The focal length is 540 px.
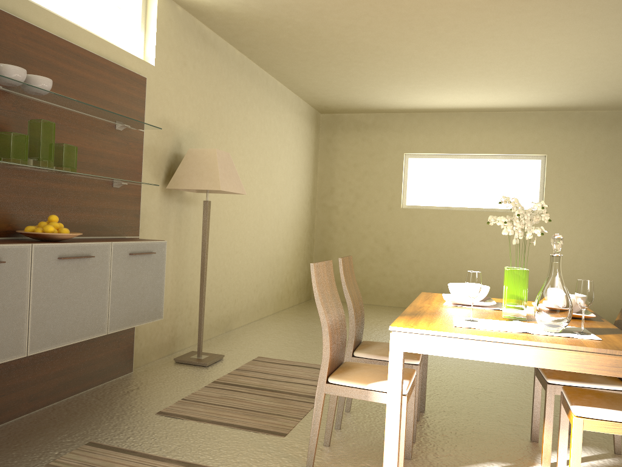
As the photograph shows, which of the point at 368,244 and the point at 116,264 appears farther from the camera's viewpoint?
the point at 368,244

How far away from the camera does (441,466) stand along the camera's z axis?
277cm

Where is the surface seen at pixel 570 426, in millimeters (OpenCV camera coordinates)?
(1594, 1187, 3315)

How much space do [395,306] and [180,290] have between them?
14.2 ft

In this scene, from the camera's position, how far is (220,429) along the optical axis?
310 cm

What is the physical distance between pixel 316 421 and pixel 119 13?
324 centimetres

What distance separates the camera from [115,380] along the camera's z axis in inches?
154

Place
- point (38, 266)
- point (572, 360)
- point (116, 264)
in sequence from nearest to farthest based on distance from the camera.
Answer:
1. point (572, 360)
2. point (38, 266)
3. point (116, 264)

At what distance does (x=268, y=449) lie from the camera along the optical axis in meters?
2.86

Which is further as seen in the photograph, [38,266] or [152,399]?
[152,399]

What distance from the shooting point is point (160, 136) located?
4.40m

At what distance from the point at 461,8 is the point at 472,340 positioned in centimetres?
313

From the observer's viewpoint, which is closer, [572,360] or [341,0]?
[572,360]

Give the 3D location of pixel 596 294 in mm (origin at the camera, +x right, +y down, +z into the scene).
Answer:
(3972, 842, 7503)

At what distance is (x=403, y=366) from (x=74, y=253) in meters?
1.90

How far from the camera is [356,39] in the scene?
5.16 meters

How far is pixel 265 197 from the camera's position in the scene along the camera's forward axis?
6610 millimetres

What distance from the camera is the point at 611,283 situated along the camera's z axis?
7.44 meters

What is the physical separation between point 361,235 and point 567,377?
5734mm

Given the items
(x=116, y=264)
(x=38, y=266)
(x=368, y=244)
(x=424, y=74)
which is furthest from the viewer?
(x=368, y=244)

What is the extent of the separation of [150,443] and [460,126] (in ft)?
21.7

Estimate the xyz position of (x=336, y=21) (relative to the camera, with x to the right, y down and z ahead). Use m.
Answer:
(0.23, -1.86, 4.73)

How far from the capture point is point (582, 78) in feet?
19.8
